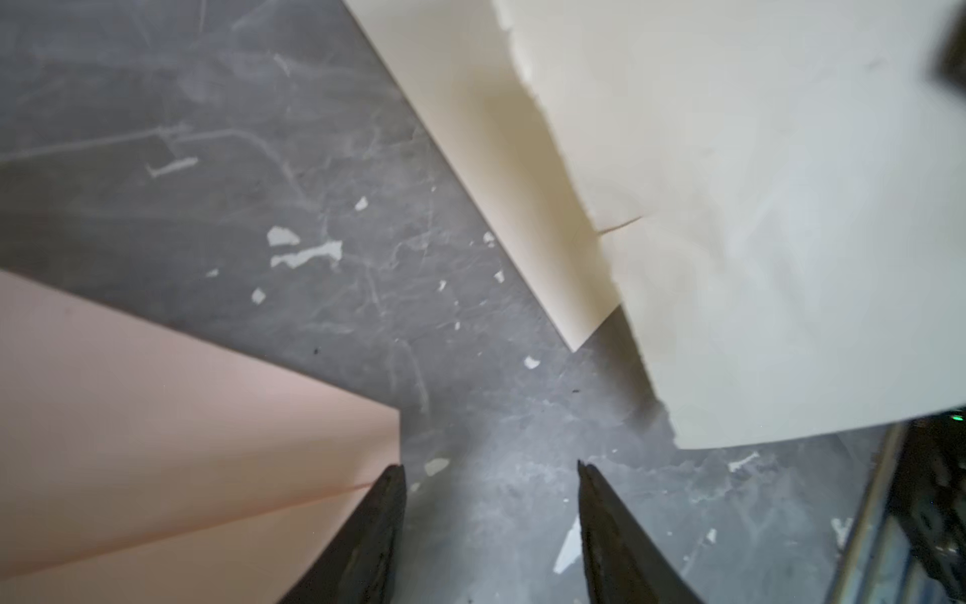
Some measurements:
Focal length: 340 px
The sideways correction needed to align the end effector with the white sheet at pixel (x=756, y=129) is 65 mm right.
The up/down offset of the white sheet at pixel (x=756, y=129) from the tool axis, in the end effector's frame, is 84 mm up.
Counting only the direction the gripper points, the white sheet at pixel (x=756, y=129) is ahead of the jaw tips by 27 mm.
